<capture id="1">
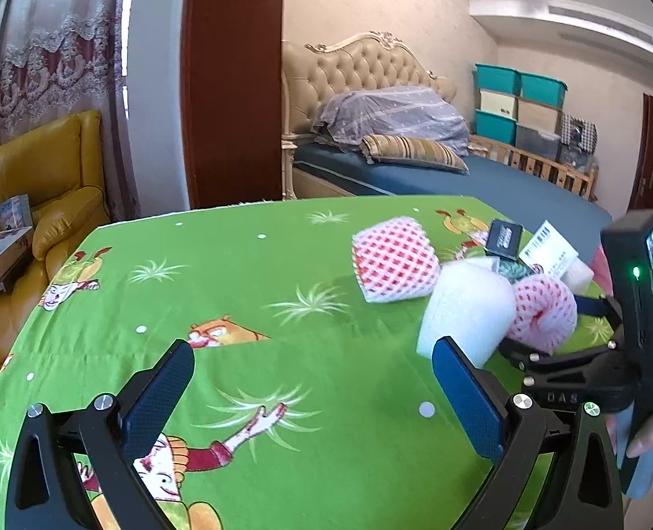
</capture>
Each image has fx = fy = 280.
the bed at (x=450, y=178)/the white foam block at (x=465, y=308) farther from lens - The bed
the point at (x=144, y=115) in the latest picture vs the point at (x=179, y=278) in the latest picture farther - The point at (x=144, y=115) in the latest picture
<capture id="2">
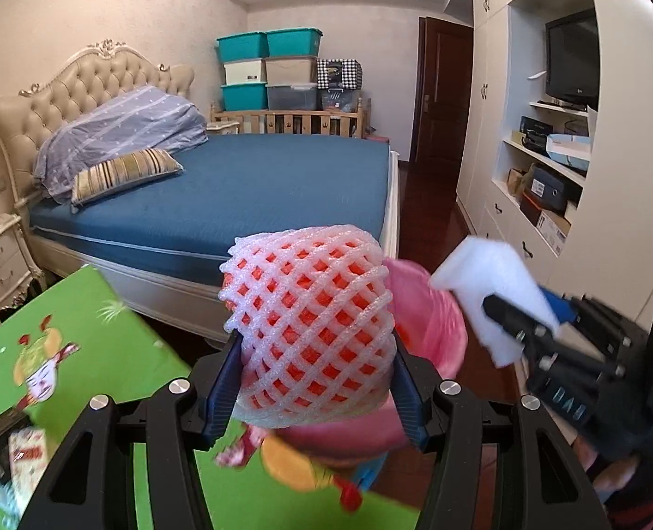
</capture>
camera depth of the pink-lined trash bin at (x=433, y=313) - 311 mm
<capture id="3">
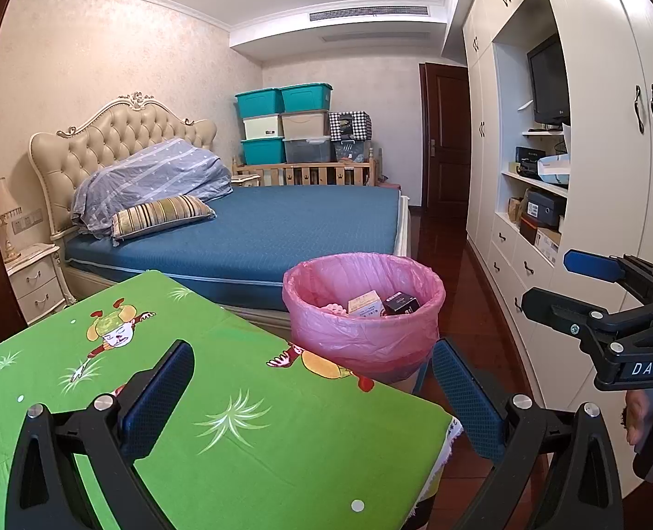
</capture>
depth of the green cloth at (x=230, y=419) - 225 mm
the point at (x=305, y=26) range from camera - 2529 mm
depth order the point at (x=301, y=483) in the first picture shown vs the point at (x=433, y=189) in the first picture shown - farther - The point at (x=433, y=189) in the first picture shown
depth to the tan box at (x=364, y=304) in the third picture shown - 412 mm
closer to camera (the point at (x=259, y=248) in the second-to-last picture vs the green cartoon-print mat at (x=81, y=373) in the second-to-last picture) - The point at (x=259, y=248) in the second-to-last picture
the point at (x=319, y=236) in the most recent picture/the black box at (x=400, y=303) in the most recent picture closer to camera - The black box at (x=400, y=303) in the most recent picture
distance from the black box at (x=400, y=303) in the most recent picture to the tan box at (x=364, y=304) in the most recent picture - 72 mm
